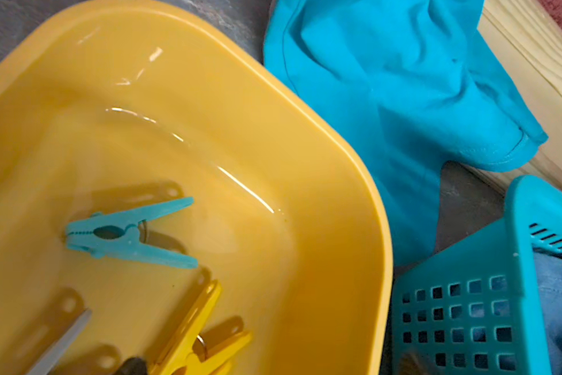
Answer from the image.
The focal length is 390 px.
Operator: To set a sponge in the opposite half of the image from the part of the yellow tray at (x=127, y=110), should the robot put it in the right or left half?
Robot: right
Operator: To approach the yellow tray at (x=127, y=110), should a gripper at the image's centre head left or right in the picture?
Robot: left
